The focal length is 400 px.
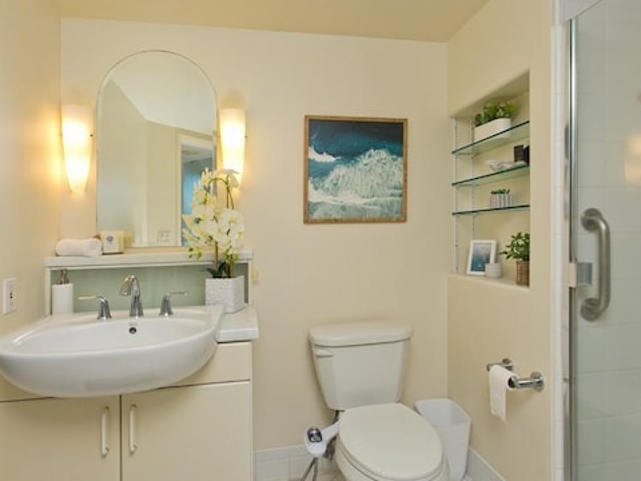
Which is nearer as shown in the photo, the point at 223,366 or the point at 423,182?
the point at 223,366

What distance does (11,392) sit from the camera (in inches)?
46.6

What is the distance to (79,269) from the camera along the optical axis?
1653 millimetres

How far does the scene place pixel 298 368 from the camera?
1.93m

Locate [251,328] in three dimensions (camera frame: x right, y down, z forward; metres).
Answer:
(-0.23, 0.29, 1.35)

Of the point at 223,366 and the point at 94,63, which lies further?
the point at 94,63

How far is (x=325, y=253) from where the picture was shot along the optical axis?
6.35 ft

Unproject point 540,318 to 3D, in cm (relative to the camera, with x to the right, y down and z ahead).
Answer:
(76, 27, 139)

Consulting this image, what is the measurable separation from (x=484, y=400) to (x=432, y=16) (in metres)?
1.70

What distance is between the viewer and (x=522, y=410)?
1499 mm

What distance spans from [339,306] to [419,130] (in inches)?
38.3

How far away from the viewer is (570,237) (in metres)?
1.32

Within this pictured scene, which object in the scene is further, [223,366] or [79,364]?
[223,366]

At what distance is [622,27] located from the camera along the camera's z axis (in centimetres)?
127

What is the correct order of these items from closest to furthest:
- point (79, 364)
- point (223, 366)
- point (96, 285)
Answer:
point (79, 364)
point (223, 366)
point (96, 285)

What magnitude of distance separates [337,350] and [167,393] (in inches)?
28.6

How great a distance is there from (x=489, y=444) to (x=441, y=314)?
60 centimetres

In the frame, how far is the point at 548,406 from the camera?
4.49 ft

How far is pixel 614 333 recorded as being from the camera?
51.9 inches

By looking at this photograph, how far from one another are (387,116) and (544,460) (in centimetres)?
155

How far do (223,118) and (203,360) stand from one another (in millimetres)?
1073

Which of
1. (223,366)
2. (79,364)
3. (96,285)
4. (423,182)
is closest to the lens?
(79,364)

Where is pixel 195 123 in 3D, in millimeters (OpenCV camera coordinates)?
(-571, -536, 1811)
